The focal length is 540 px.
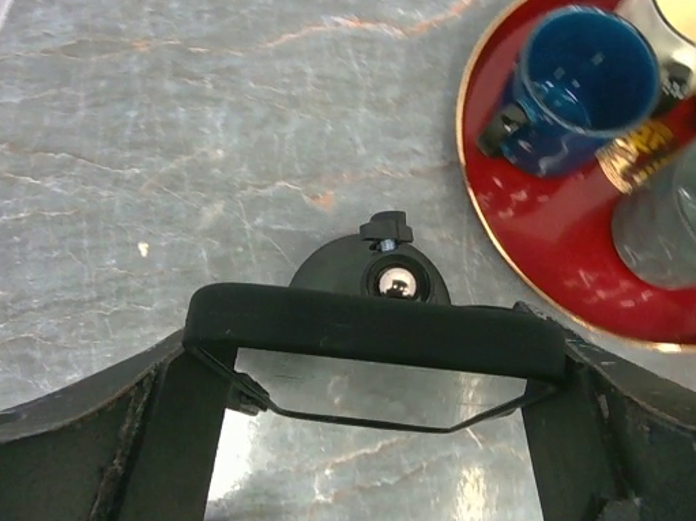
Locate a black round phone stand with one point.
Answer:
[348,275]

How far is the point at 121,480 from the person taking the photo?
0.083 m

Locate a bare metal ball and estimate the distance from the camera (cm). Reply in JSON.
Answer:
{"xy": [397, 280], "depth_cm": 18.9}

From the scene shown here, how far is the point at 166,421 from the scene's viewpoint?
99mm

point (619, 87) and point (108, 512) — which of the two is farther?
point (619, 87)

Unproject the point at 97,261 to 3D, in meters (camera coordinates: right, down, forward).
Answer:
(-0.167, 0.001, 0.367)

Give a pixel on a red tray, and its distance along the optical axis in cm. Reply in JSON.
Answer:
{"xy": [552, 250], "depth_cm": 37.5}

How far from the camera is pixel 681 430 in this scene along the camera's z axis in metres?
0.064

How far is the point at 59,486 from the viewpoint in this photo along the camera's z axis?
2.65 inches

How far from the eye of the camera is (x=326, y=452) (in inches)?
13.58

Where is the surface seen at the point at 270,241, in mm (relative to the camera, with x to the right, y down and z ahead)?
(-53, -13, 374)

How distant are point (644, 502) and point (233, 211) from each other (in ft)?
1.103

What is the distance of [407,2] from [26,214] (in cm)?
32.3

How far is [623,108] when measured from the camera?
1.108ft

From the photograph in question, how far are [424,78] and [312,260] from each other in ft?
0.560

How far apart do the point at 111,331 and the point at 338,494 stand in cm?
18.1

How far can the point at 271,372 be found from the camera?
0.135 metres

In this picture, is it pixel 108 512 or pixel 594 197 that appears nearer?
pixel 108 512

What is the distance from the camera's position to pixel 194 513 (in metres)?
0.113

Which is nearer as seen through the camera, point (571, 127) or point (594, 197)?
point (571, 127)
